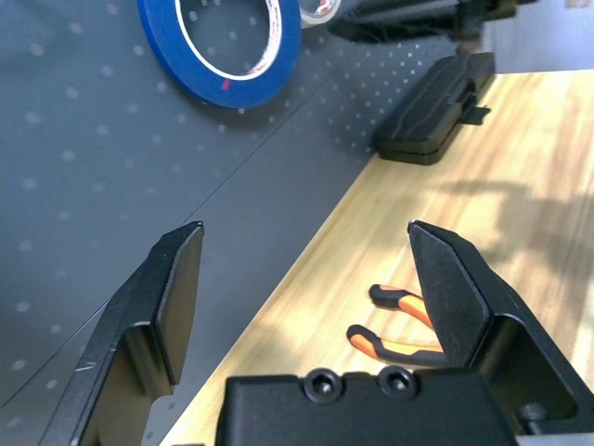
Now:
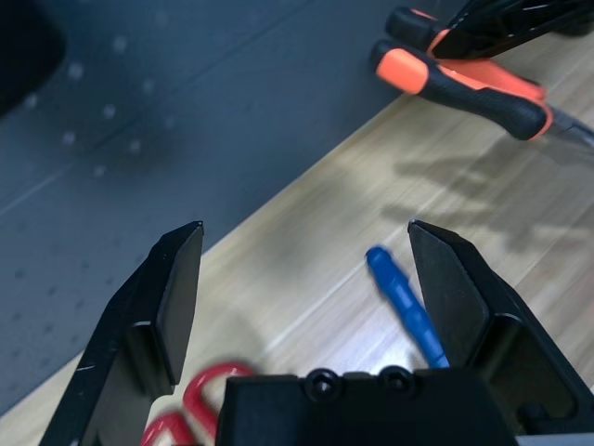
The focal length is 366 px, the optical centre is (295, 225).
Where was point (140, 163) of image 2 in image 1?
[52, 392]
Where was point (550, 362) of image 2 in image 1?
on the gripper
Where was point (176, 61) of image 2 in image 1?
[80, 292]
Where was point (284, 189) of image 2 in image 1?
[216, 363]
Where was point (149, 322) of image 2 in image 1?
on the gripper
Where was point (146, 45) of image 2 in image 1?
[47, 288]
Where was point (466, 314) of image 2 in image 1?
on the gripper
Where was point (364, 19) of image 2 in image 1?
[253, 204]
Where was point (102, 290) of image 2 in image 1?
out of view
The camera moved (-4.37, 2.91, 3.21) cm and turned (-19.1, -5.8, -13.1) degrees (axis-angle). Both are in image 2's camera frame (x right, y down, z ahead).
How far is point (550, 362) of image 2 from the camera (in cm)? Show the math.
Match in image 1: it moves with the camera, so can't triangulate
Estimated depth ≈ 7.0 cm
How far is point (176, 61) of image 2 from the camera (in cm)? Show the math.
Match in image 1: (80, 292)
Lens distortion: small
With the camera's turn undone = (80, 292) rotated by (19.1, 5.8, 13.1) degrees = (129, 125)
Shift in y = 125 - 61 = 64 px
Pixels from centre = 125 - 225 = -100 px
Depth = (focal length × move down - pixels from centre × move ahead) / shift = (366 × 2.91 - (-100) × 3.21) / 64 = (1065.06 - (-321)) / 64 = 1386.06 / 64 = 21.7 cm
